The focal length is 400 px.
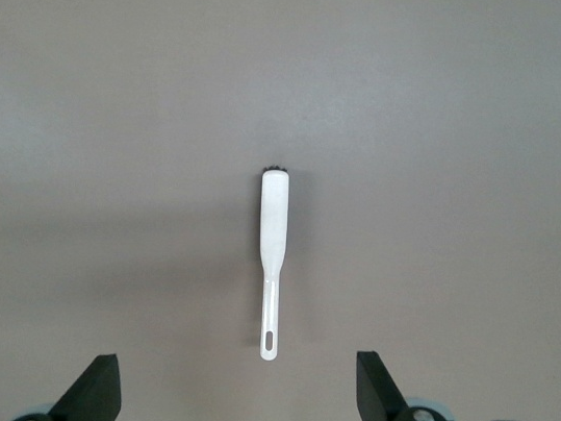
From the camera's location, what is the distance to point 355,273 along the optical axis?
2.157 ft

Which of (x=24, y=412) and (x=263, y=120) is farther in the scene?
(x=24, y=412)

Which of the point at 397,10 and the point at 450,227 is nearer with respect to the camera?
the point at 397,10

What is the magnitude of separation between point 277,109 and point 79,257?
1.300 ft

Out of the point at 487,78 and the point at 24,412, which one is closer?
the point at 487,78

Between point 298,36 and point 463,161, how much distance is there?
0.317 m

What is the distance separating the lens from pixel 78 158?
615 mm

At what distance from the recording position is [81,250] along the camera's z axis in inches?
25.13

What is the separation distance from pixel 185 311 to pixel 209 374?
120mm

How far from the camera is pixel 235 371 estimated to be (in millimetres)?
679

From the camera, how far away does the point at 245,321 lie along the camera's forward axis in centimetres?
66.5

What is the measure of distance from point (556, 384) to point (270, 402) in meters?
0.490

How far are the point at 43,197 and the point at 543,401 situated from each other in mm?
905

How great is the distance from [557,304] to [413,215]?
0.949 feet

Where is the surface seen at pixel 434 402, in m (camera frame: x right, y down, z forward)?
(0.265, 0.332, 0.698)

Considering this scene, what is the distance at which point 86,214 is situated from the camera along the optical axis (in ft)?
2.064

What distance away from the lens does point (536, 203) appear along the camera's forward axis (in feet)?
2.127

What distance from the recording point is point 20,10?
0.579m

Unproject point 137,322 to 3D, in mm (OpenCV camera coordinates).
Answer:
(-238, 187, 660)

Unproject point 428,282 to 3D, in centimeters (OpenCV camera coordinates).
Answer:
(24.0, 11.8, 66.3)

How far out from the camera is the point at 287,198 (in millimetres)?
597
